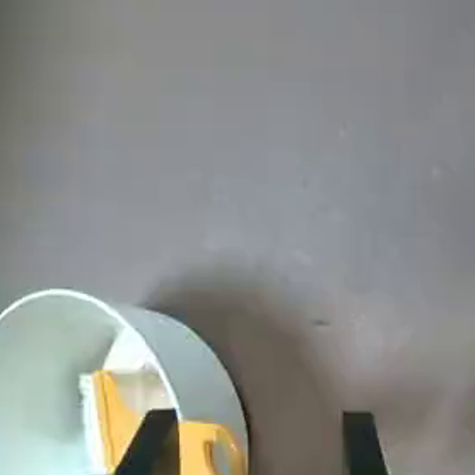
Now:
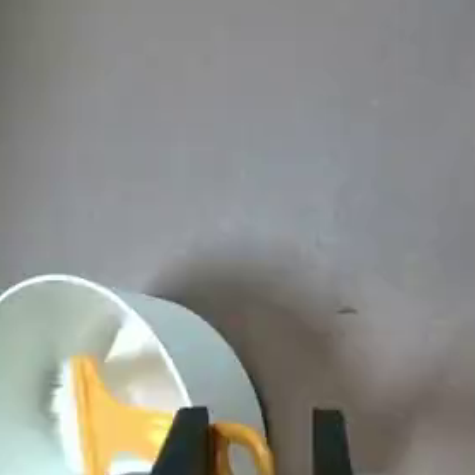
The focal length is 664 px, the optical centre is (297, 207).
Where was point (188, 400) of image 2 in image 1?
[179, 402]
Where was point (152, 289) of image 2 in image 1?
[144, 303]
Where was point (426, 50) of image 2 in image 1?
[386, 84]
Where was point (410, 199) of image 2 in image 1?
[375, 217]
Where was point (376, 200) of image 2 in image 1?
[346, 219]
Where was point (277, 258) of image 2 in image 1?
[259, 273]
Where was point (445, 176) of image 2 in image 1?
[405, 197]
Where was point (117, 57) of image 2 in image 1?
[109, 91]
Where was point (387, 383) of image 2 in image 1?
[358, 384]
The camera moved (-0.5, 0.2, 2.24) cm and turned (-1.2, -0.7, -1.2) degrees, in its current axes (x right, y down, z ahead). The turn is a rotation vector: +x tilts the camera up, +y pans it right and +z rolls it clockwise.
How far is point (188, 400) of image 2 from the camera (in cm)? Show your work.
Same point in image 1: (179, 402)
Lens distortion: small
Without the rotation = (179, 402) rotated by (1.2, 0.7, 1.2) degrees = (184, 384)
Parallax in y = 384 − 400 = -16 px
Pixels from centre = 384 − 207 = 177 px
Depth = (focal length × move down − pixels from centre × move ahead) ÷ parallax = (664 × 0.2 − 177 × 2.24) ÷ (-16) = (132.8 − 396.48) ÷ (-16) = -263.68 ÷ (-16) = 16.5 cm
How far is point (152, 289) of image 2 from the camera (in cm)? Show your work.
Same point in image 1: (144, 303)
Lens distortion: small
Without the rotation = (144, 303) rotated by (1.2, 0.7, 1.2) degrees = (151, 285)
Parallax in y = 285 − 289 = -4 px, too small to triangulate
Estimated depth ≈ 24.0 cm
